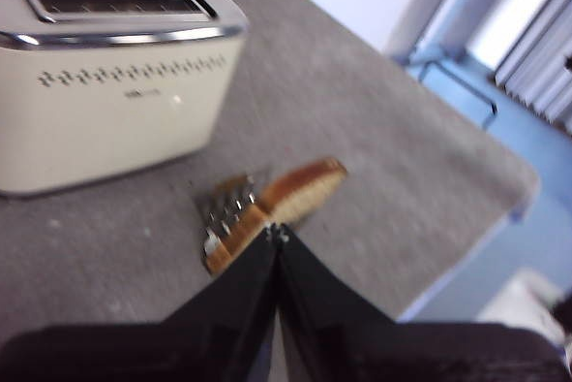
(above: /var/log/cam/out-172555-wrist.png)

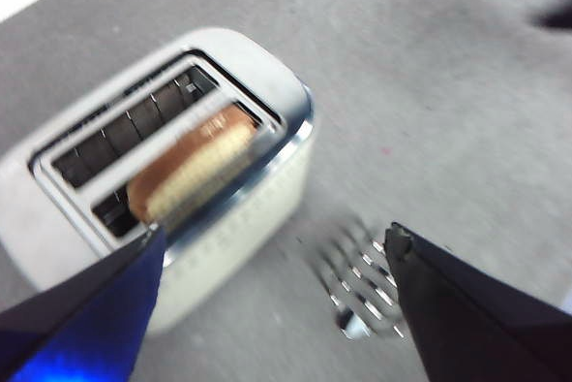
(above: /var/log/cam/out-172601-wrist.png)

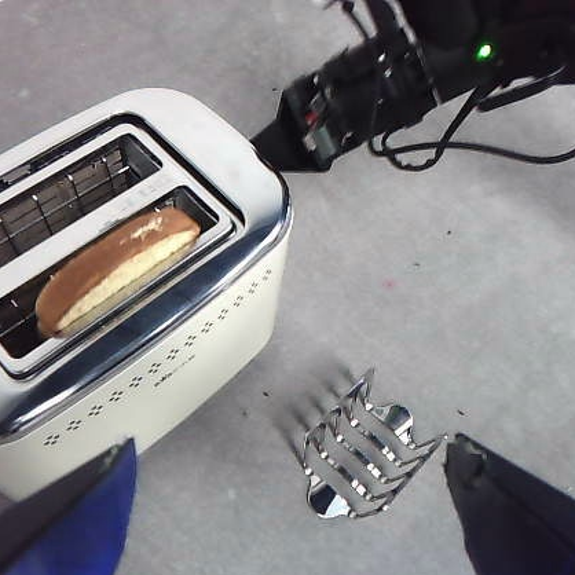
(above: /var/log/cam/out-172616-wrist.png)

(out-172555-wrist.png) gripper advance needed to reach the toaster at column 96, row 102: 23.9 centimetres
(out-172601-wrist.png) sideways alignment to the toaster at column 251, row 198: left: 1.9 centimetres
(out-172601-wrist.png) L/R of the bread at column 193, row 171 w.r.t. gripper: left
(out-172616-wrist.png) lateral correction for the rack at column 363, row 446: right: 5.7 centimetres
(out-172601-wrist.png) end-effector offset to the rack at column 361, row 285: right: 9.1 centimetres, down: 22.9 centimetres, forward: 27.6 centimetres
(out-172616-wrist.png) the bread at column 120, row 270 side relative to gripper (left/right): left
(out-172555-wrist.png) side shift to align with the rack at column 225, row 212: left: 5.5 centimetres
